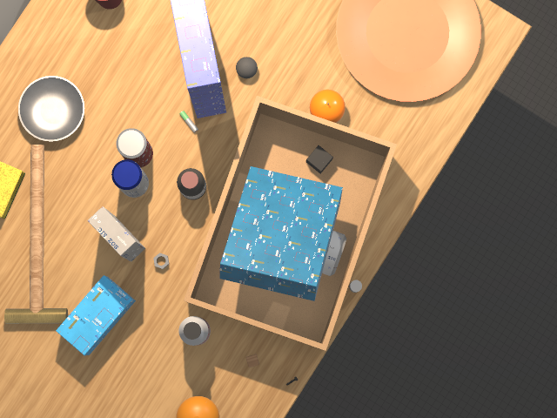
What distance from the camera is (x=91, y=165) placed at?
2430 millimetres

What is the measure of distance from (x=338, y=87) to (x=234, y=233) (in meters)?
0.371

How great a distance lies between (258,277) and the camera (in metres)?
2.244

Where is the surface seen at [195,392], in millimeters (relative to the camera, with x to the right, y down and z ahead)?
(-150, 330, 2391)

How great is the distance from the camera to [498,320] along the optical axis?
3.279 m

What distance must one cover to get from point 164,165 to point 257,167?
16.9 cm

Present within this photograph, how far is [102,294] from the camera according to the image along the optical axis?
7.680ft

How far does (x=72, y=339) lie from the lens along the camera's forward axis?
7.654 ft

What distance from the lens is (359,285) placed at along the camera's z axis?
7.807 feet

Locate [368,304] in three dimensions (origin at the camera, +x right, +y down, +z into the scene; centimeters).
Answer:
(22.3, 23.6, 328.1)

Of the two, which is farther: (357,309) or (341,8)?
(357,309)

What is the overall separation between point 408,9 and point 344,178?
13.29 inches

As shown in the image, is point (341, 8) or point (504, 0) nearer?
point (341, 8)

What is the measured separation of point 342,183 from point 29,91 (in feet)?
1.957

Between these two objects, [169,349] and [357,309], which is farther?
[357,309]

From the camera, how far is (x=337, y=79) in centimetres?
244.8

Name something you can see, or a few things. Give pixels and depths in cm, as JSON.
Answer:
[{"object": "can", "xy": [135, 146], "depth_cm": 229.9}]

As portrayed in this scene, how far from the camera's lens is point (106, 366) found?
239.5cm
